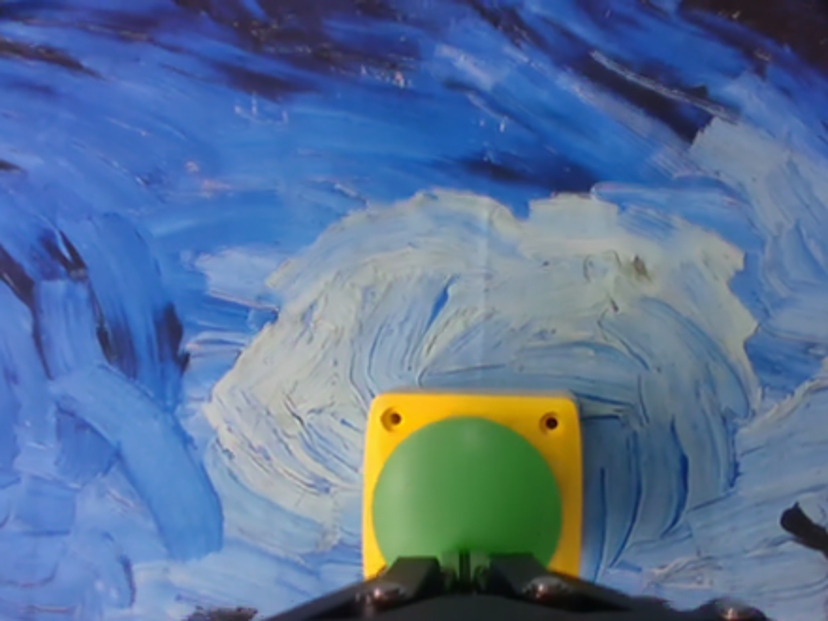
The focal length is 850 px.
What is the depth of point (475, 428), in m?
0.263
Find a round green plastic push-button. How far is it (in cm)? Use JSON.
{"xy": [467, 497], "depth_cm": 25.3}
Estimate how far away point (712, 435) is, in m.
0.333
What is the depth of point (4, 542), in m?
0.356
